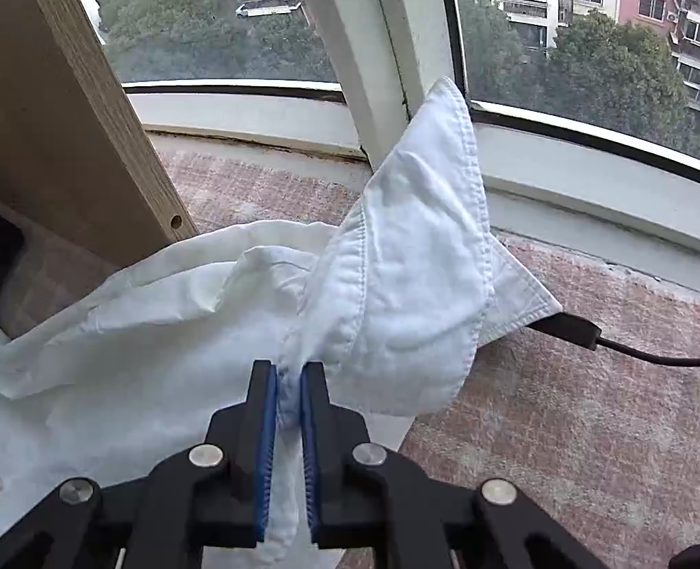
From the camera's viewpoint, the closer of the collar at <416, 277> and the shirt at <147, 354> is the collar.
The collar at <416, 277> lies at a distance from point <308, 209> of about 13 cm.
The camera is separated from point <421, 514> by 7 cm.
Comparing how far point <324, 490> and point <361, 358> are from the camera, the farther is point <361, 358>.
